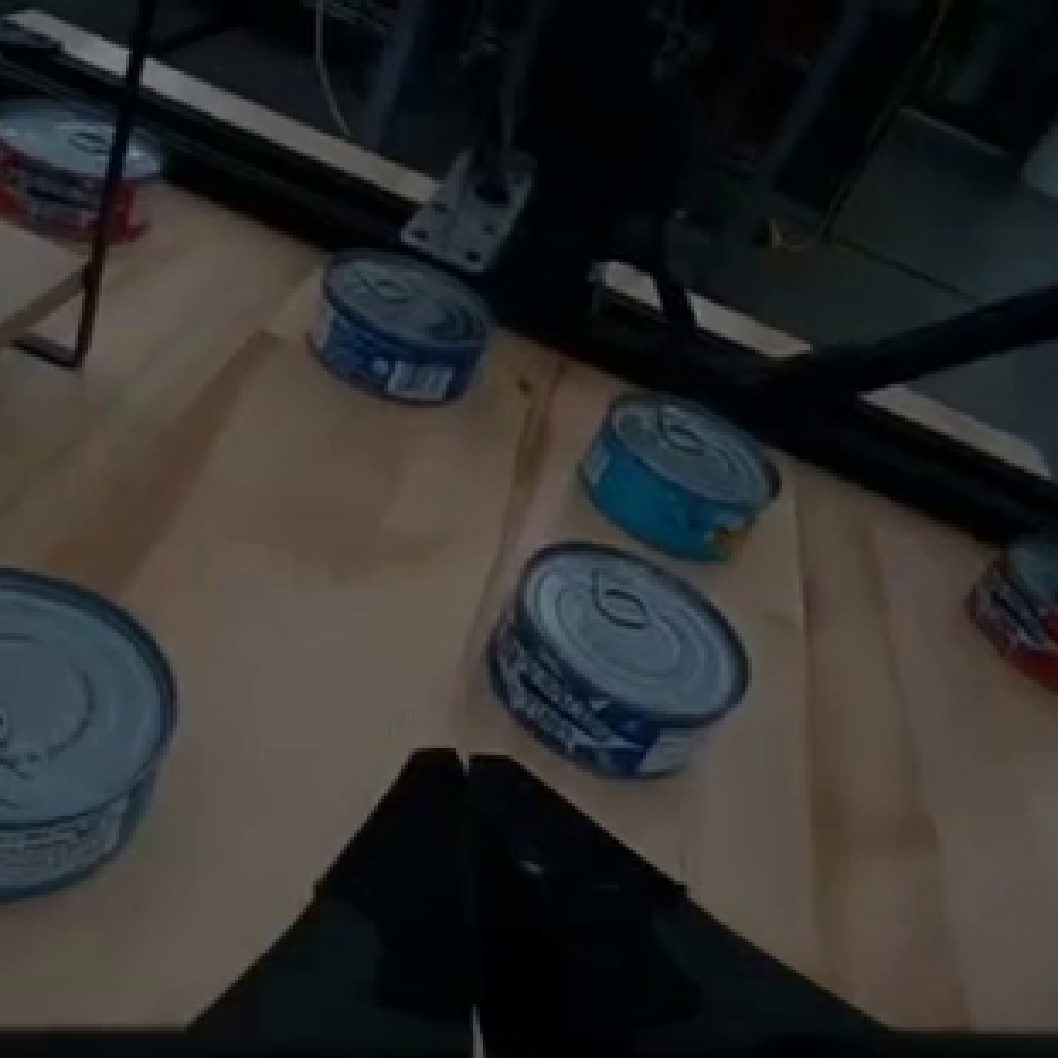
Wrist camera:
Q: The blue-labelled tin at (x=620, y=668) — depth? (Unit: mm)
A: The blue-labelled tin at (x=620, y=668) is at a depth of 357 mm.
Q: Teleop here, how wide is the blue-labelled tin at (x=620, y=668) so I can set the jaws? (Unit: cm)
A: In reality, the blue-labelled tin at (x=620, y=668) is 7.7 cm wide.
